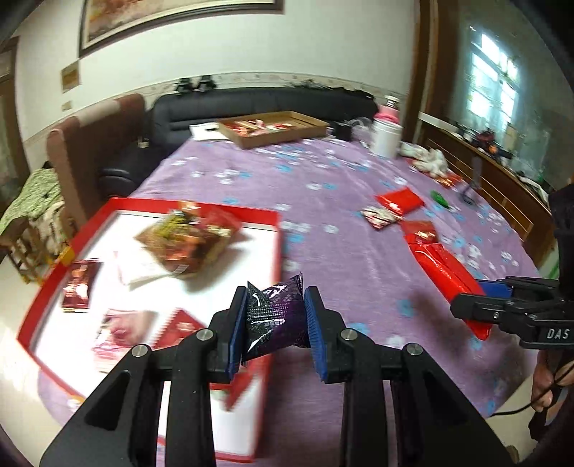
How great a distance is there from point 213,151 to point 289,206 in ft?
0.943

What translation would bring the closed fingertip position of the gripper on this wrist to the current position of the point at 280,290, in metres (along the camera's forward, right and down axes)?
(-0.014, 0.002, -0.005)

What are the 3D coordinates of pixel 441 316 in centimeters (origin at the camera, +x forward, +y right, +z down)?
(19.2, 19.2, 9.5)

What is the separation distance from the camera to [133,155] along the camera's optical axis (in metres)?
1.150

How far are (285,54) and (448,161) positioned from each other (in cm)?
141.3

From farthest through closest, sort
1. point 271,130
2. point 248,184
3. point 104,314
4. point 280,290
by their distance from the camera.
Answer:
point 271,130
point 248,184
point 104,314
point 280,290

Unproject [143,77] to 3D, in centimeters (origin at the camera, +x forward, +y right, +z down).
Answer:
(125.1, -111.9, -133.0)

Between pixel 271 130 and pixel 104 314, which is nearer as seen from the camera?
pixel 104 314

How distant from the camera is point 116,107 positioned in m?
1.012

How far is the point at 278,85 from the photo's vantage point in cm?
147.7

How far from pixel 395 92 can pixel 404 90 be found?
0.118 m

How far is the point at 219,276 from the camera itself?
222 millimetres

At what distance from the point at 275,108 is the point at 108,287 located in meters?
1.554

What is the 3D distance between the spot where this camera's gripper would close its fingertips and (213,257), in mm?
103

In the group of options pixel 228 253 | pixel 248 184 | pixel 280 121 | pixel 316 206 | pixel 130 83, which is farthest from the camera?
pixel 130 83

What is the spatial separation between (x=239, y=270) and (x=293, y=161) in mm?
330

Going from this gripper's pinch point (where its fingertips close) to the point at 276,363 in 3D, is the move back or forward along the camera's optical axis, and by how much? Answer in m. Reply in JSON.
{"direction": "forward", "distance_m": 0.031}

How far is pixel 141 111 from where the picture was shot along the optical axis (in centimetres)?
133.3

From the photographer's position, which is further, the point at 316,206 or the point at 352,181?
the point at 352,181

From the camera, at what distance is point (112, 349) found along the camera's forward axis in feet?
0.389

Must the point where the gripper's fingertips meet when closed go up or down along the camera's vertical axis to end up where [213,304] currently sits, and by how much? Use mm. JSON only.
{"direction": "down", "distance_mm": 30}

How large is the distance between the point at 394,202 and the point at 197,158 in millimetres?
422

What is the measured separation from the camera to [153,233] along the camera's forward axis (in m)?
0.207

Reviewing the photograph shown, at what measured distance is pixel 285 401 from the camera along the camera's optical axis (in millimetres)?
135

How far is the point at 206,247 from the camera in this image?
0.682ft

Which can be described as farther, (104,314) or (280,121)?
(280,121)

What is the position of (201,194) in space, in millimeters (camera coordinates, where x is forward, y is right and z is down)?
(354, -126, -69)
